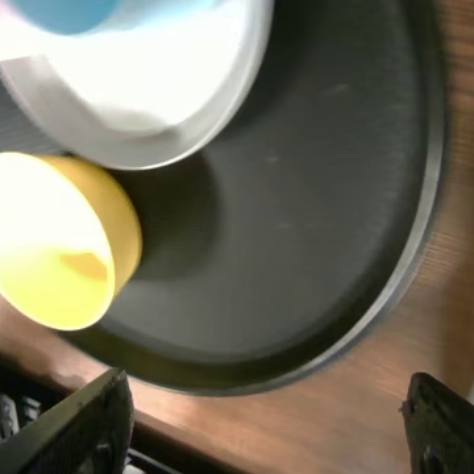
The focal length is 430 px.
Q: Suppose the image is mirrored across its horizontal midline. Is the cup then right or left of centre?
A: Left
Q: To keep the part of the plate at (133, 96) in the shot while discarding one half, left or right, which half goes?
A: Right
Q: Would cropping away the left half of this picture keep the cup in view?
A: No
